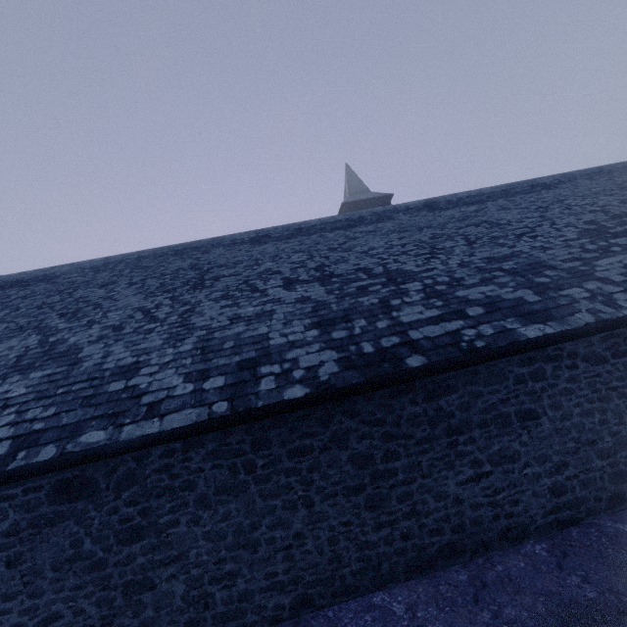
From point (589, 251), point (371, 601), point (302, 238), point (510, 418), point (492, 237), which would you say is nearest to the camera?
point (371, 601)

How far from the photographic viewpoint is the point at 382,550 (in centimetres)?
461

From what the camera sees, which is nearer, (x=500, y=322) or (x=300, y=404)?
(x=300, y=404)

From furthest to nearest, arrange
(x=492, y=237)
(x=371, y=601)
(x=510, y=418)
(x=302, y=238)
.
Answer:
(x=302, y=238) > (x=492, y=237) > (x=510, y=418) > (x=371, y=601)

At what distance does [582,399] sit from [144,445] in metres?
7.01

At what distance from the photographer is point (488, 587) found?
4102 millimetres

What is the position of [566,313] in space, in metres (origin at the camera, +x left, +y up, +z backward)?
(-4.60, -0.01, -5.70)

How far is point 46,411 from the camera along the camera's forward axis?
17.1ft

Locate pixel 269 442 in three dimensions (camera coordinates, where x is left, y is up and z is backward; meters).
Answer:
(0.67, -1.97, -4.79)

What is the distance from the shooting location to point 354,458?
483 cm

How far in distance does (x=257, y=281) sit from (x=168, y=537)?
5.76m

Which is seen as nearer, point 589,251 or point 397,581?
point 397,581

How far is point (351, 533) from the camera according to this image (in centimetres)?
462

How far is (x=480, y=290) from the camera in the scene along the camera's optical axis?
266 inches

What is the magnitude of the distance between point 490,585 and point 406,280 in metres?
5.55

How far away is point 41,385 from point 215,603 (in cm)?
477

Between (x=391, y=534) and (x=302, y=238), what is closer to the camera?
(x=391, y=534)

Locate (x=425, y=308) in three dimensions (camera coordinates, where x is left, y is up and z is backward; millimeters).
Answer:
(-2288, 110, -6395)

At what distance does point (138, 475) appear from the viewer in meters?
4.57

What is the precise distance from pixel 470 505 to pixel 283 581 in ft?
9.80

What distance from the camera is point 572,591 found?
12.3ft

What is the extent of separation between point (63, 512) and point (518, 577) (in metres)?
6.28

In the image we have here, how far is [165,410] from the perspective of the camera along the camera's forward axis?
193 inches
